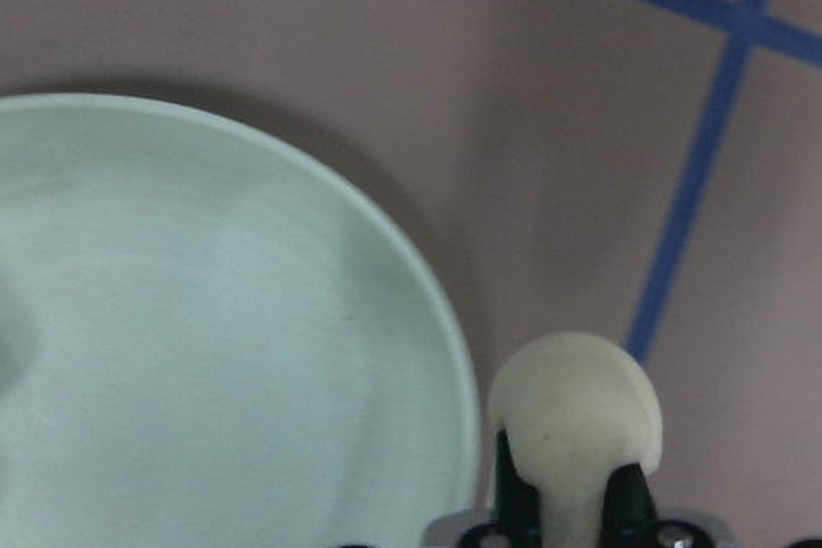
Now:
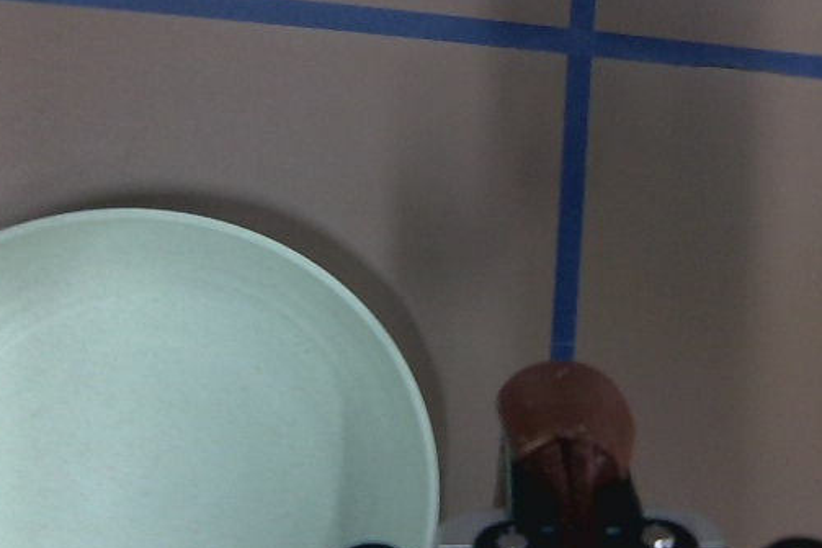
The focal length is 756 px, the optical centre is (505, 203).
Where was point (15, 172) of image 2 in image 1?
[31, 20]
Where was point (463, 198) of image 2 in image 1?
[566, 175]
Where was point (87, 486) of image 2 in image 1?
[51, 424]
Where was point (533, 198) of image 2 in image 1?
[644, 193]
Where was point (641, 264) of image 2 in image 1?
[740, 292]
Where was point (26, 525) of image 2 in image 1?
out of view
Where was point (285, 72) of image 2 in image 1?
out of view
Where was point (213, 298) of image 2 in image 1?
[250, 232]
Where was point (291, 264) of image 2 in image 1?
[364, 217]
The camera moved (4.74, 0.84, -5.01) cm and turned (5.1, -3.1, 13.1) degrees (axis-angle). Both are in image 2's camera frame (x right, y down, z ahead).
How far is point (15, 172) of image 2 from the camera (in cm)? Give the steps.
In image 1: (31, 20)
Lens distortion: small
Without the rotation = (31, 20) rotated by (-5.1, 3.1, -13.1) degrees = (71, 196)
Disparity in x = 71 − 15 = 56 px
Pixels from centre = 71 − 505 = -434 px
Depth = (focal length × move right − pixels from centre × move ahead) / disparity = (756 × 4.74 − (-434) × (-5.01)) / 56 = (3583.44 − 2174.34) / 56 = 1409.1 / 56 = 25.2 cm
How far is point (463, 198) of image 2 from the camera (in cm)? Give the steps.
In image 1: (566, 175)
Lens distortion: small
Without the rotation = (566, 175) rotated by (-5.1, 3.1, -13.1) degrees = (607, 224)
Disparity in x = 607 − 463 = 144 px
Pixels from centre = 607 − 505 = 102 px
Depth = (focal length × move right − pixels from centre × move ahead) / disparity = (756 × 4.74 − 102 × (-5.01)) / 144 = (3583.44 − (-511.02)) / 144 = 4094.46 / 144 = 28.4 cm
